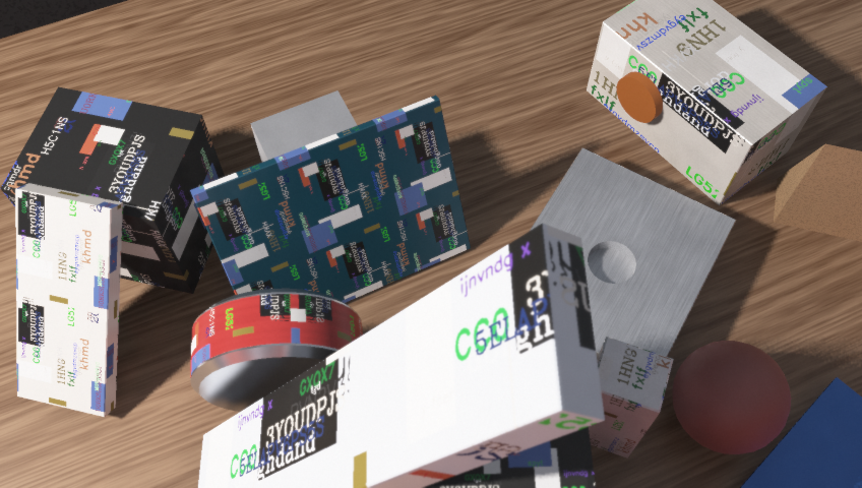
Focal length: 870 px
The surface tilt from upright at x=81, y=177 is 90 degrees.
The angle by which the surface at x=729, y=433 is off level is 62 degrees.
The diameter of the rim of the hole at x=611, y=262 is 1 in.
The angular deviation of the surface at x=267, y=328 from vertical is 89 degrees.
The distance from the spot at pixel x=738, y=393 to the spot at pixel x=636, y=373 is 2 in.
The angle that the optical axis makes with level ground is 61 degrees.
